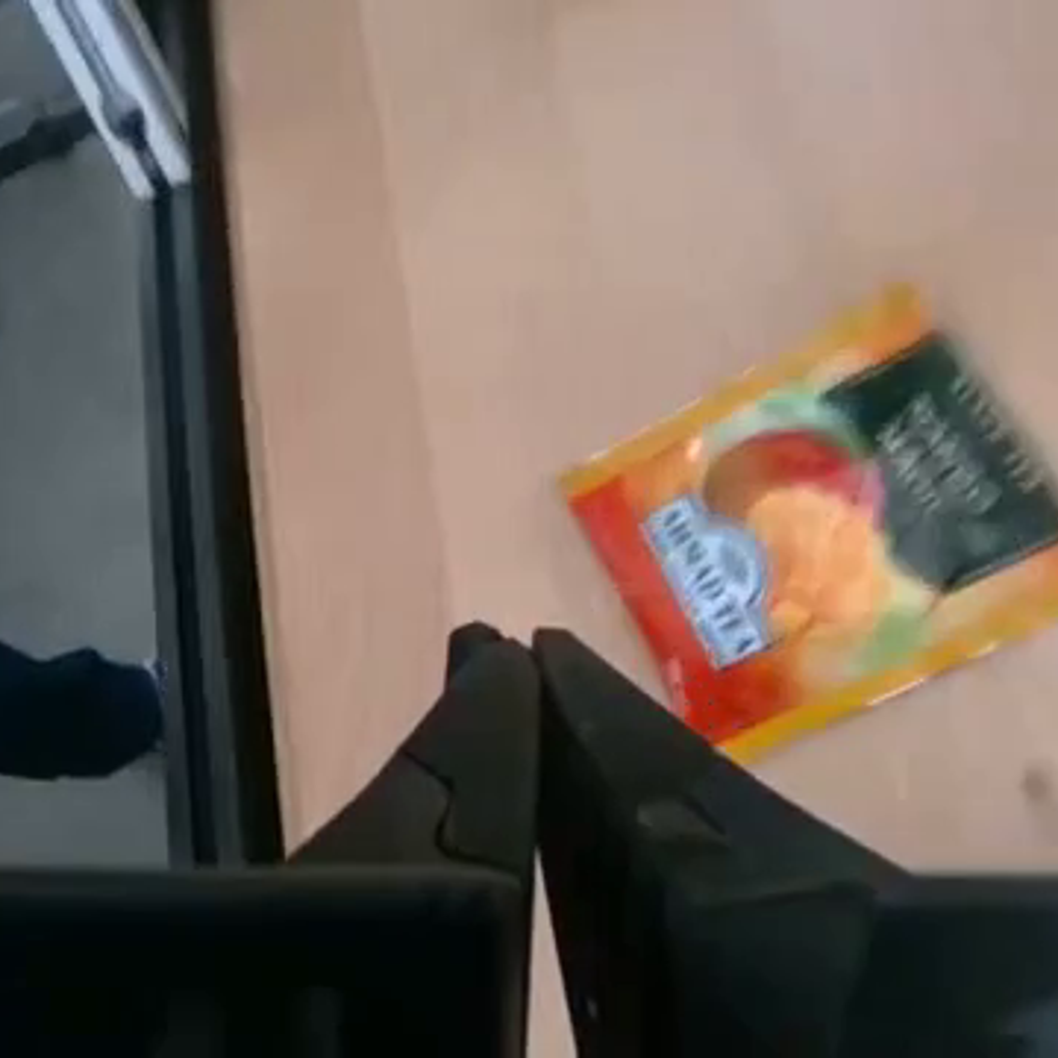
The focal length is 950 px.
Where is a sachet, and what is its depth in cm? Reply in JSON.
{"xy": [847, 527], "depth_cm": 17.7}
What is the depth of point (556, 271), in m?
0.218
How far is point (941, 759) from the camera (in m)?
0.164
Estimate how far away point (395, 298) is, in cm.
23.5
